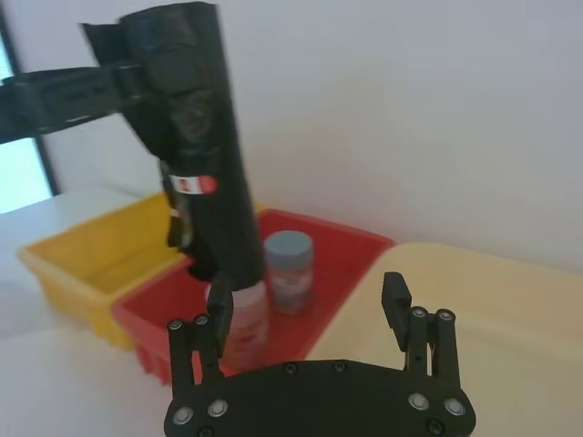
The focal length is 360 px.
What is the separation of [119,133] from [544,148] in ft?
2.196

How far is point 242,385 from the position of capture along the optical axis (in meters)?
0.110

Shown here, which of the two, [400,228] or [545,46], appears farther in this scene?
[400,228]

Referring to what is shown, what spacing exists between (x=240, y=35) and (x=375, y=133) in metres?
0.215

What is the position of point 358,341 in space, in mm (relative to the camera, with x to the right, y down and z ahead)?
(60, 113, 328)

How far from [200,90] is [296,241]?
0.219 m

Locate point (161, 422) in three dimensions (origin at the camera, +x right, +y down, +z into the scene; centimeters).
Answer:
(-10.7, 16.6, 28.8)

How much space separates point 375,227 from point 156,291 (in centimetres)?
26.7

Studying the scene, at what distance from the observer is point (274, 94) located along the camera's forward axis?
1.493ft

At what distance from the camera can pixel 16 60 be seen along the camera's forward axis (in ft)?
2.630

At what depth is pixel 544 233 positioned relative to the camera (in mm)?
347

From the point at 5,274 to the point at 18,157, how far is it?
1.687ft

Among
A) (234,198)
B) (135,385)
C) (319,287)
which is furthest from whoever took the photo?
(319,287)

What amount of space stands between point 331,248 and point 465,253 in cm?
15.2

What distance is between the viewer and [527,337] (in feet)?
1.134

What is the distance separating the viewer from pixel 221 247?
221 millimetres

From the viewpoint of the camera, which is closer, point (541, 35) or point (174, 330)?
point (174, 330)

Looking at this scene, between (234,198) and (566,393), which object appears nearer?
(234,198)

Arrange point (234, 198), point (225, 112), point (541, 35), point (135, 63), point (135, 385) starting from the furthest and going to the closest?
point (135, 385)
point (541, 35)
point (234, 198)
point (225, 112)
point (135, 63)

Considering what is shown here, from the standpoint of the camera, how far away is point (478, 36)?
0.309 m

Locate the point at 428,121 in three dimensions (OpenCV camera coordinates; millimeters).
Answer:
(139, -99, 365)

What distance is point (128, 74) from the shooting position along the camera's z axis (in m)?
0.164

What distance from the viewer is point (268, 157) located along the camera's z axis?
19.72 inches
